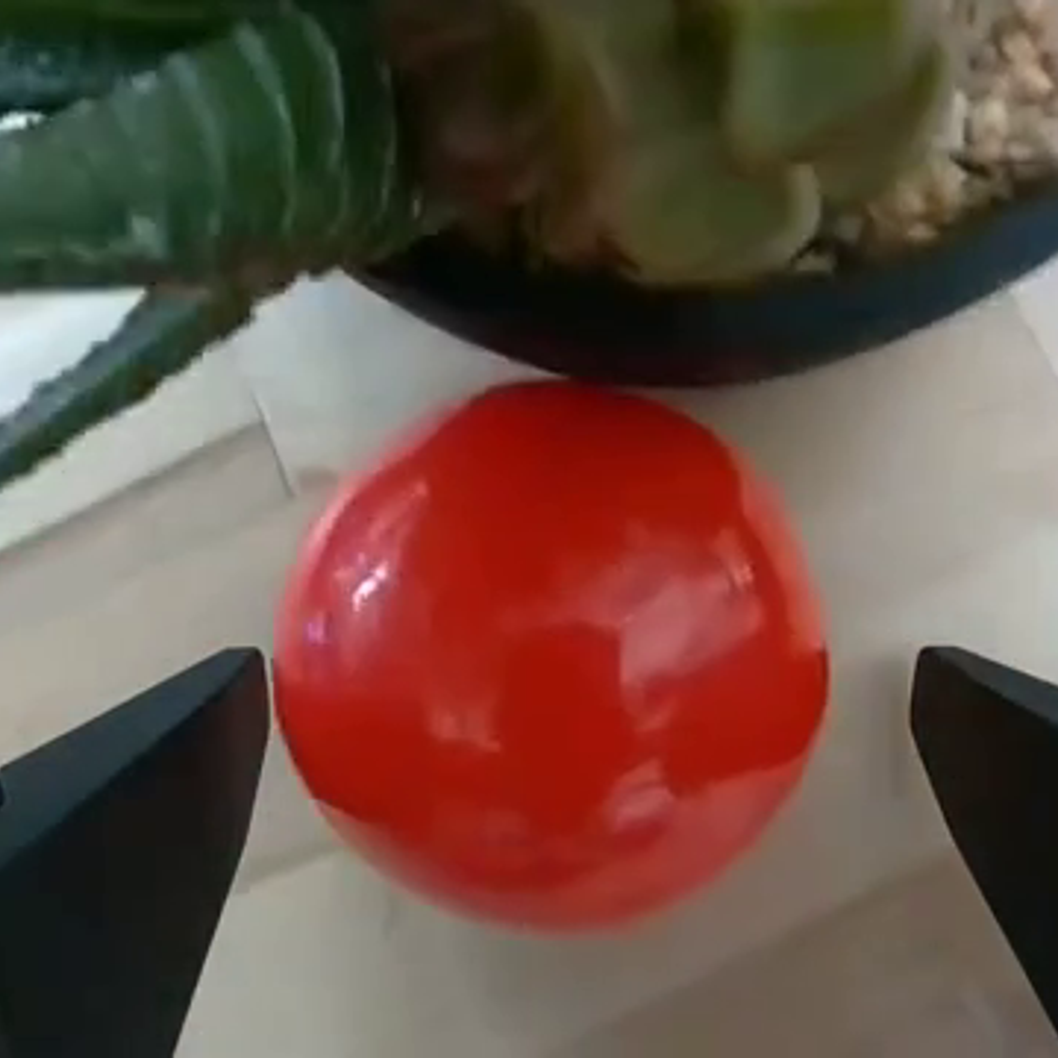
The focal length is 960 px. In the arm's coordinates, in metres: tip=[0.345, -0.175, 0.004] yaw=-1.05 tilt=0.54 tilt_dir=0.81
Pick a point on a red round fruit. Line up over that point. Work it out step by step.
Red round fruit: pixel (553, 653)
Spot straight below the gripper: (620, 690)
Offset right in the image ≈ -0.002 m
Offset up in the image ≈ 0.004 m
Image right, in the arm's axes = (cos(yaw), sin(yaw)) = (cos(-1.05), sin(-1.05)) = (0.498, -0.867)
Image up, in the arm's axes = (-sin(yaw), cos(yaw)) = (0.867, 0.498)
Move = offset right · image right + offset up · image up = -0.002 · (0.498, -0.867) + 0.004 · (0.867, 0.498) = (0.002, 0.004) m
Target = tip + move = (0.345, -0.175) + (0.002, 0.004) = (0.347, -0.171) m
Distance to move = √(0.002² + 0.004²) = 0.004 m
Lined up already (within 0.02 m)? 0.004 < 0.02, so yes
